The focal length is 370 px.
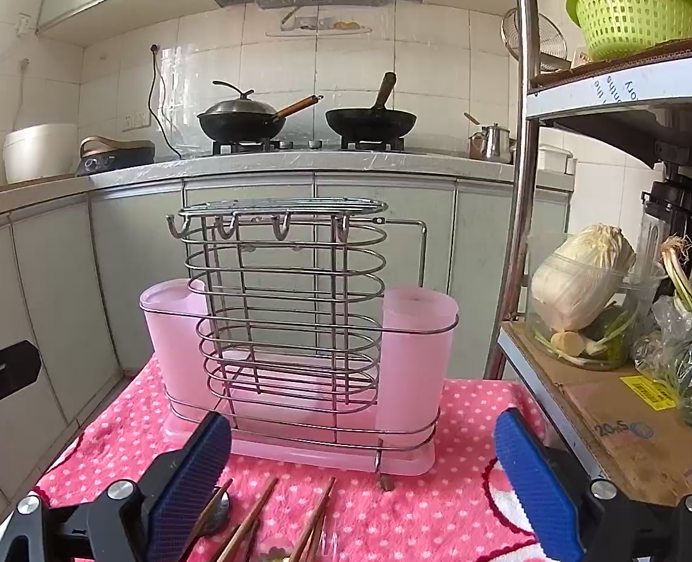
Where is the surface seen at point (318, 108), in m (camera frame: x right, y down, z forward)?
(-0.122, -0.734, 1.442)

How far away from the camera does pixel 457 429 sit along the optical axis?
1.192ft

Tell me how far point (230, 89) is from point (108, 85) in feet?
2.274

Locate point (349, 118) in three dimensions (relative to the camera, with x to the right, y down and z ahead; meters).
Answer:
(0.007, -0.532, 1.124)

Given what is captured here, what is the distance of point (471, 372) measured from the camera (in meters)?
1.174

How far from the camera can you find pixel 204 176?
3.235 ft

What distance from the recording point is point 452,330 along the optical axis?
265mm

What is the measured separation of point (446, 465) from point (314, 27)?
1648 millimetres

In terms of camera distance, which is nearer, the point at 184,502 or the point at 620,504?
the point at 620,504

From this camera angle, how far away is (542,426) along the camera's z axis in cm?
38.3

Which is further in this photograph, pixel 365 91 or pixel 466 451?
pixel 365 91

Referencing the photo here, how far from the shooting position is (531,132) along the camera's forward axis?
500 mm

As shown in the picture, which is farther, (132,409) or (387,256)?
(387,256)

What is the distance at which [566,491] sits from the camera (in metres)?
0.066

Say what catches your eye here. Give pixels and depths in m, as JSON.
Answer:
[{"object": "tabletop", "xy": [422, 523], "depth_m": 0.254}]

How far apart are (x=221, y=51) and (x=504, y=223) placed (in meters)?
1.378

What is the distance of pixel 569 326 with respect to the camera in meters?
0.435

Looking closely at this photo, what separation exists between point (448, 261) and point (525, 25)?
710mm
